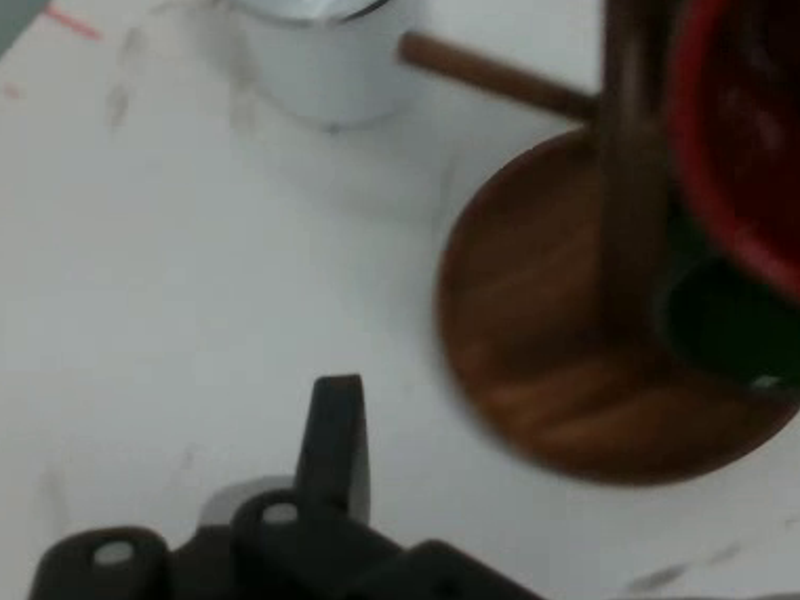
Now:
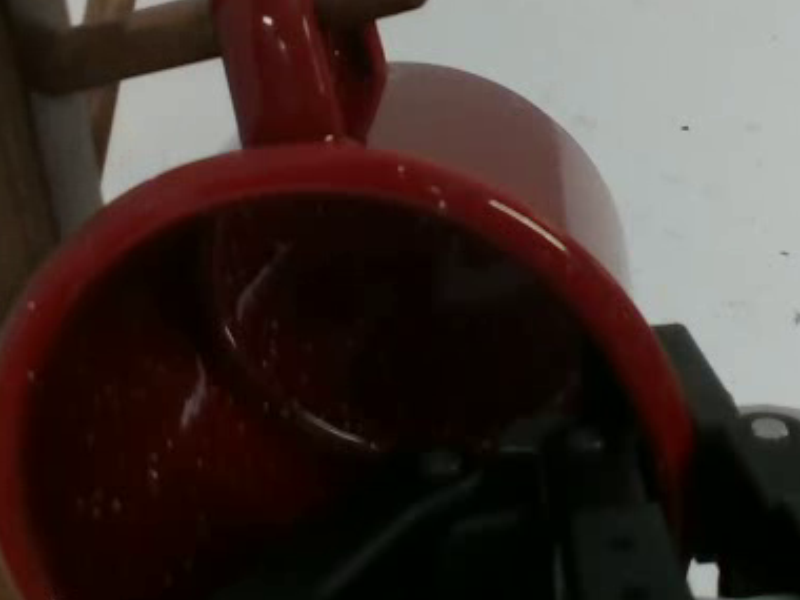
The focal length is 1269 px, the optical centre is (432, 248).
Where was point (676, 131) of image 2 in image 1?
out of view
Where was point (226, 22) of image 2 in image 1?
out of view
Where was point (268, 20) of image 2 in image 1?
out of view
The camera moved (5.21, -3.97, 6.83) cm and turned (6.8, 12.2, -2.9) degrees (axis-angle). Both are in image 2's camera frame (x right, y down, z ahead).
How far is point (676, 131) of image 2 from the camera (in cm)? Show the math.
Match in image 1: out of view, so can't triangulate
Estimated depth ≈ 54.5 cm
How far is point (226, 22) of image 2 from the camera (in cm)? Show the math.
Match in image 1: out of view, so can't triangulate
Estimated depth ≈ 16.5 cm
